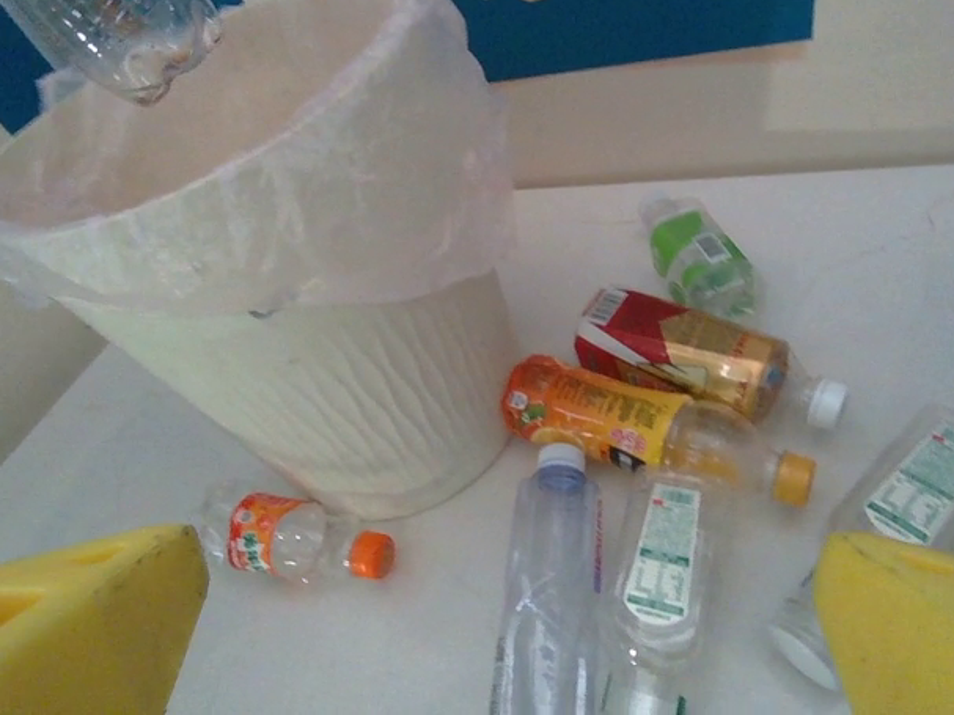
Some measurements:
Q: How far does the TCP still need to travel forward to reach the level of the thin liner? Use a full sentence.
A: Projected onto the approach axis, the distance from the fingertips to the thin liner comes to 19.8 cm.
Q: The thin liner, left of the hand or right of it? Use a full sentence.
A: Compared with the jaws, the thin liner is off to the left.
